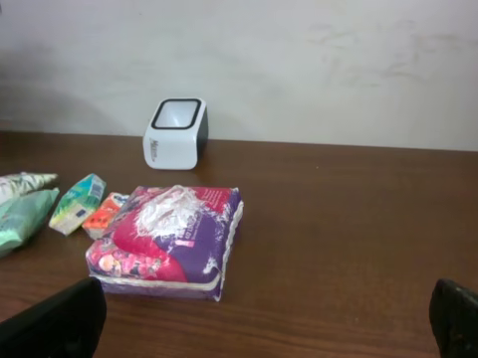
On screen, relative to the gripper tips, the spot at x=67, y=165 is higher.
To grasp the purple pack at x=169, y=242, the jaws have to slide left.
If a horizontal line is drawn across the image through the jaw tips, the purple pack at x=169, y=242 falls above it.
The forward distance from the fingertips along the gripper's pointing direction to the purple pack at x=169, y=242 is 16.6 centimeters.
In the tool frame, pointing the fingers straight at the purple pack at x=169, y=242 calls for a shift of 8.5 centimeters to the left and 10.1 centimeters down.
